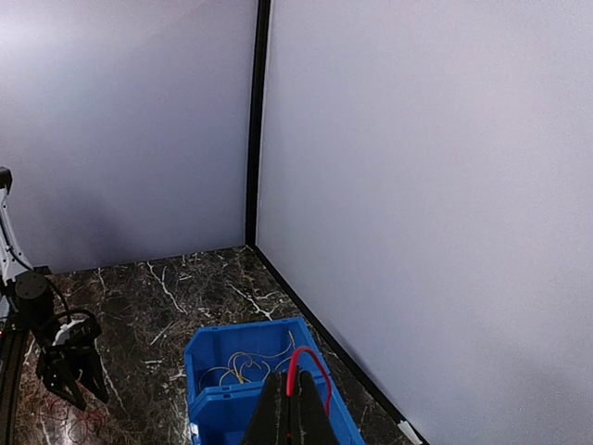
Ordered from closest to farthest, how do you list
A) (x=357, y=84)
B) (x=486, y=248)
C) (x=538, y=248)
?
1. (x=538, y=248)
2. (x=486, y=248)
3. (x=357, y=84)

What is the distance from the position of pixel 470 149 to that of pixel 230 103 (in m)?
0.742

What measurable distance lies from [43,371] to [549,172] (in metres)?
0.732

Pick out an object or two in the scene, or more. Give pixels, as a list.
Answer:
- red cable [291, 374]

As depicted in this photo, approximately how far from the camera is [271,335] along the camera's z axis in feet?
1.963

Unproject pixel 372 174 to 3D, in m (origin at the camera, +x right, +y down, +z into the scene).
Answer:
(0.155, -0.088, 0.558)

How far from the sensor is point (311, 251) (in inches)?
31.20

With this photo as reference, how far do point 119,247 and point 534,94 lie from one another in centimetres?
107.8

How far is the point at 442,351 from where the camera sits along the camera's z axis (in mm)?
447

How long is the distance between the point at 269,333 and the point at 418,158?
0.418m

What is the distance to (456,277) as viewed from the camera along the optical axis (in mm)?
420

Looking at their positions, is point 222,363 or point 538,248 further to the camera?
point 222,363

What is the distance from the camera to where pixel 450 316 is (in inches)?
17.03

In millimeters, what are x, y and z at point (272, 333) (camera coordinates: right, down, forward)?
(-29, 215, 597)

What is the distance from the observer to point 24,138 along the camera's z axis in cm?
66.0

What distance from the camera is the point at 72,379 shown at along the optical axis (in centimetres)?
34.8

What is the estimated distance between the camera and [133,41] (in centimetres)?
70.9

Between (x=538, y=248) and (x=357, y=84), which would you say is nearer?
(x=538, y=248)
